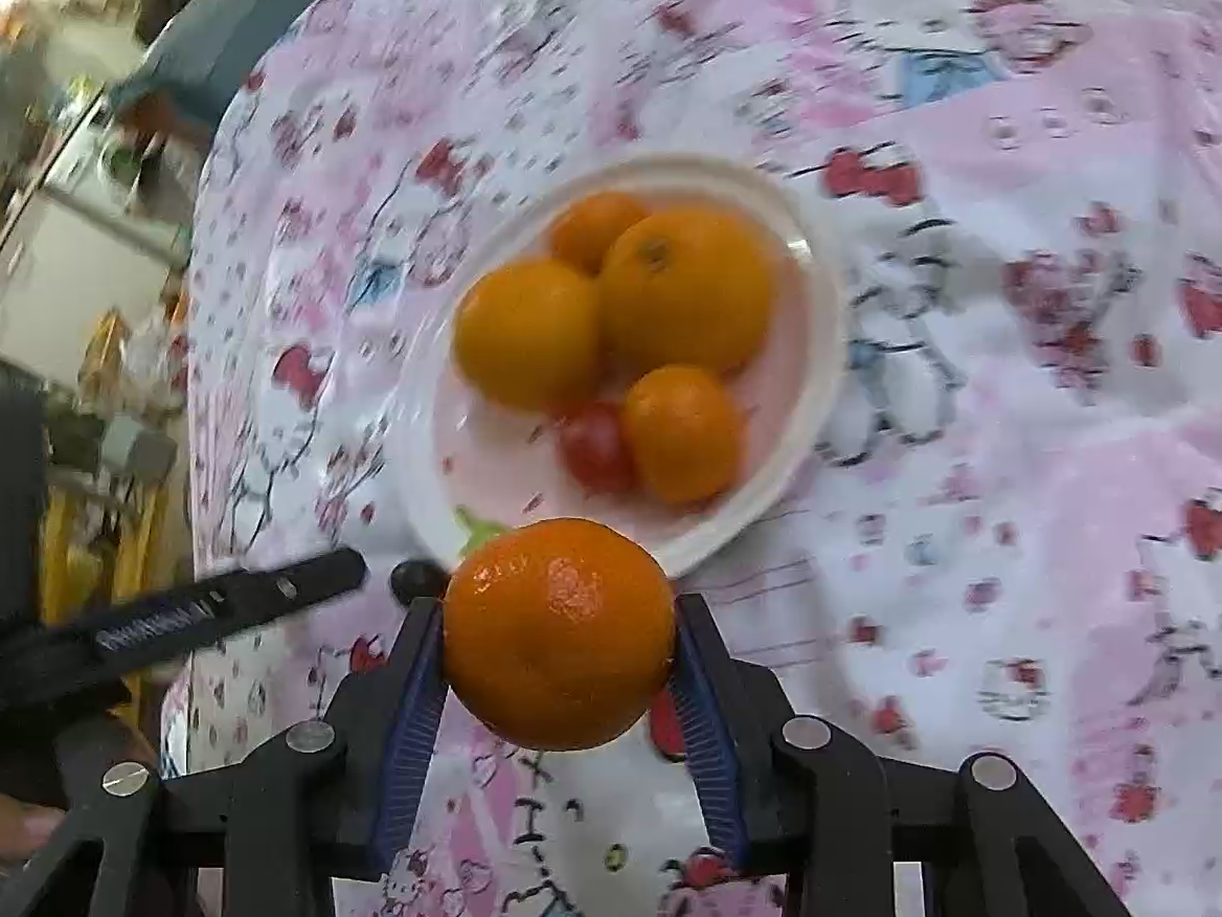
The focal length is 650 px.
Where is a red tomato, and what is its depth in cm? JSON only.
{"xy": [592, 446], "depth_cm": 22.7}
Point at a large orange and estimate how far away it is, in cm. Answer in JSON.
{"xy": [558, 611], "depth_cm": 10.4}
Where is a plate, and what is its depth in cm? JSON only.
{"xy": [481, 469], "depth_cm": 27.6}
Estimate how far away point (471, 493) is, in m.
0.268
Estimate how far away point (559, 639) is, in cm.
10.3
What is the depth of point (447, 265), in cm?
33.6
